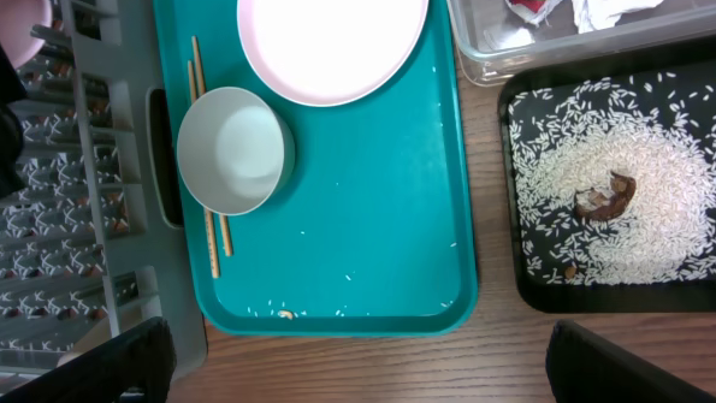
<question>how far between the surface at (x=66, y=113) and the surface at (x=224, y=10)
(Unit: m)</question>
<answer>Approximately 0.186 meters.</answer>
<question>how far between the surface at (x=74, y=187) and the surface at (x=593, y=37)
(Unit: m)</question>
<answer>Approximately 0.558 meters.</answer>
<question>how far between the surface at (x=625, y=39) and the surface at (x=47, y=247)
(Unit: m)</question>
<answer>Approximately 0.660 meters.</answer>
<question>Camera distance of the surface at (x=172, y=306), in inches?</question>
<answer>16.4 inches from the camera.</answer>
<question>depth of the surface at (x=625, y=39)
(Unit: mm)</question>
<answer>It's roughly 263 millimeters from the lens.</answer>
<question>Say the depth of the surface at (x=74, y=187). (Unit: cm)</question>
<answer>Approximately 47.4 centimeters.</answer>
